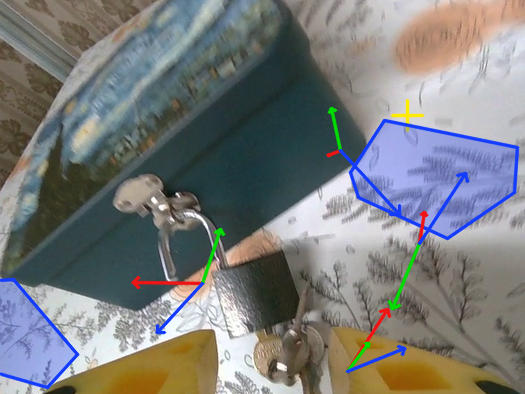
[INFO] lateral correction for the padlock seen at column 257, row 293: Left 0.5 cm.
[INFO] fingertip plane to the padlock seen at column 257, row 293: 4.1 cm.
